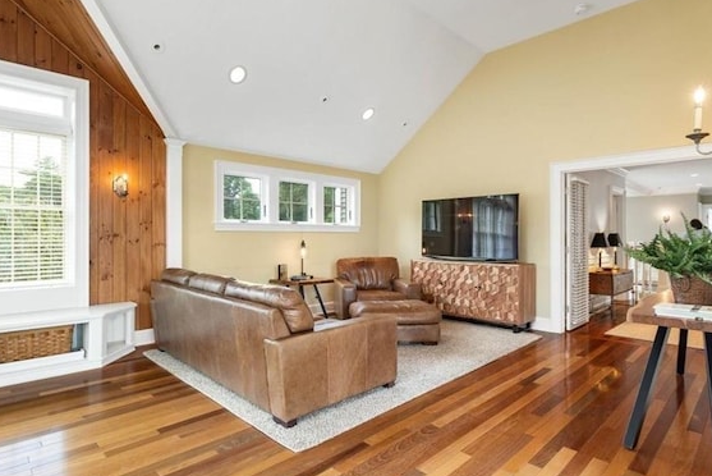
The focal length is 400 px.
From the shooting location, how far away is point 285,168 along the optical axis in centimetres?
586

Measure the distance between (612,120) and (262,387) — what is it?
4699 mm

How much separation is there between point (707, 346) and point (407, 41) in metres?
4.14

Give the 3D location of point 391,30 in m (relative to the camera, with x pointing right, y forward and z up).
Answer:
(0.41, 4.57, 2.38)

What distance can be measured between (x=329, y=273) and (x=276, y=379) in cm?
390

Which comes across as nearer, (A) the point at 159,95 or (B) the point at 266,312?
(B) the point at 266,312

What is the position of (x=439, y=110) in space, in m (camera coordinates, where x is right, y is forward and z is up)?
(1.30, 6.25, 1.99)

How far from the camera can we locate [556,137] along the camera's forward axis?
5.04m

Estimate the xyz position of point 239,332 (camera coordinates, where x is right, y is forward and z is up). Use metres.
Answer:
(-0.84, 2.88, -0.68)

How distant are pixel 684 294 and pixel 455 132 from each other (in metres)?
4.24

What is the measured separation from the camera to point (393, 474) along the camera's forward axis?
2.12 meters

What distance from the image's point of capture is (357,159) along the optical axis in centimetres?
658

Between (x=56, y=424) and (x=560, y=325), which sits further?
(x=560, y=325)

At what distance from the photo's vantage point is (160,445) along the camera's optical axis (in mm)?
2398

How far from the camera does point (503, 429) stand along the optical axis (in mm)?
2593

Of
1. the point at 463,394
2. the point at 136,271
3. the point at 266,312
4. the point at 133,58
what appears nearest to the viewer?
the point at 266,312

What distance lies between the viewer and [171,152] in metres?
4.71

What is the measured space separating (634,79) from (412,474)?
4739mm

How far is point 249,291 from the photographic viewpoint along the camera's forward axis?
9.58 feet

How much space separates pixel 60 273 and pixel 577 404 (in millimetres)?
4849

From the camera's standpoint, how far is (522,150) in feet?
17.6

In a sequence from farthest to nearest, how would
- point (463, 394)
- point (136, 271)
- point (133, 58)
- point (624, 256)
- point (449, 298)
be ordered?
point (624, 256) > point (449, 298) > point (136, 271) > point (133, 58) > point (463, 394)

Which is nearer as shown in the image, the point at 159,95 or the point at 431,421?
the point at 431,421
